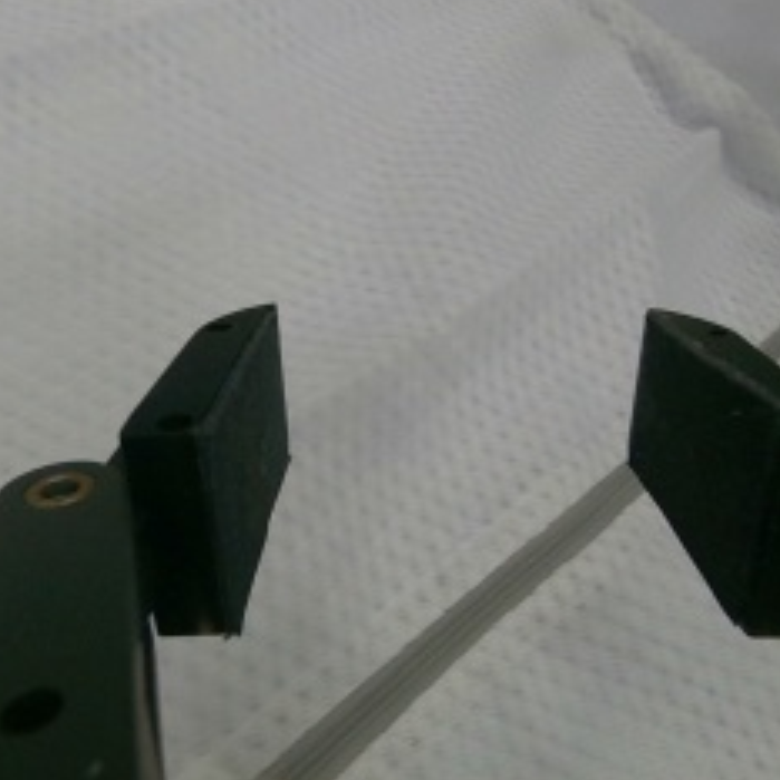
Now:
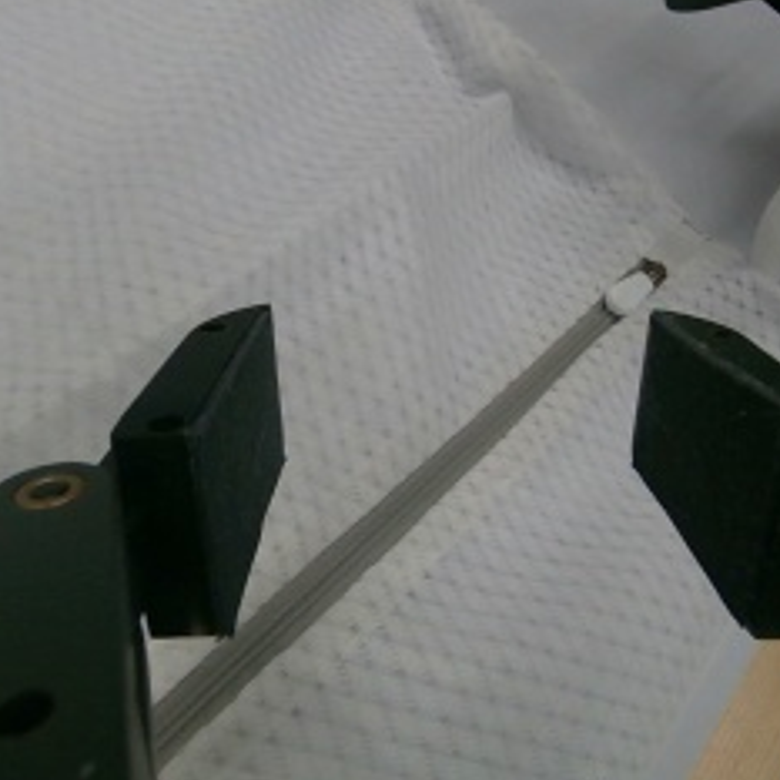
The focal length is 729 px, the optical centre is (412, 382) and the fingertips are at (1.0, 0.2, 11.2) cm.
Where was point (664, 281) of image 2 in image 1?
out of view
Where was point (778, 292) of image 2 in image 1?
out of view
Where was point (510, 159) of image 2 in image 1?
[716, 186]
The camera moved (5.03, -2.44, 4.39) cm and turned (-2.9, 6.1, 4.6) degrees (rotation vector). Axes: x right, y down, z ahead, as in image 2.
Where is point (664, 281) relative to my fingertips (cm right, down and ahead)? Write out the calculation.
Match in image 1: out of view, so can't triangulate
Depth by eye ≈ 24.5 cm
Right of the camera = (x - centre x) * depth / focal length = (664 - 412) * 24.5 / 729 = 8.5 cm
Down from the camera = (y - centre y) * depth / focal length = (281 - 382) * 24.5 / 729 = -3.4 cm
From the fingertips = (right, down, depth) - fingertips = (8.5, -3.4, 24.5) - (1.0, 0.2, 11.2) = (7.5, -3.6, 13.3) cm
Between the fingers? no
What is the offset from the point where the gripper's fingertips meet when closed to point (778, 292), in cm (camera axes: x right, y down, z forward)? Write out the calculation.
Match in image 1: out of view, so can't triangulate
Depth by eye ≈ 24.0 cm
Right of the camera = (x - centre x) * depth / focal length = (778 - 412) * 24.0 / 729 = 12.0 cm
Down from the camera = (y - centre y) * depth / focal length = (292 - 382) * 24.0 / 729 = -3.0 cm
From the fingertips = (right, down, depth) - fingertips = (12.0, -3.0, 24.0) - (1.0, 0.2, 11.2) = (11.0, -3.2, 12.8) cm
Between the fingers? no
